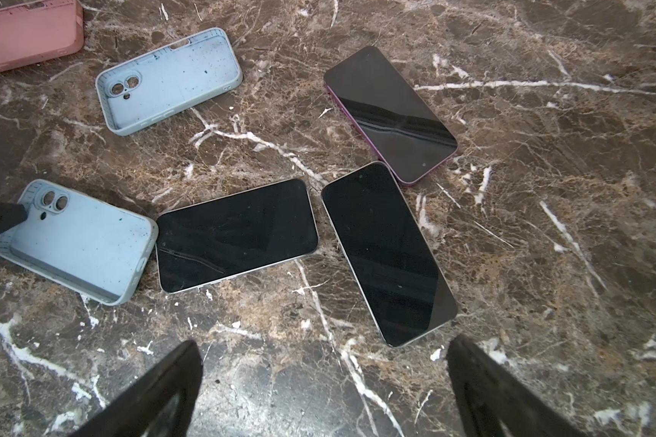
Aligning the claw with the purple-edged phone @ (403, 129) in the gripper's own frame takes 8.0 centimetres right and 3.7 centimetres up.
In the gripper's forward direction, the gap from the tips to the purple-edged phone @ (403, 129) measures 19.6 centimetres.
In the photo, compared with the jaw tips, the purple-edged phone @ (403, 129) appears higher.
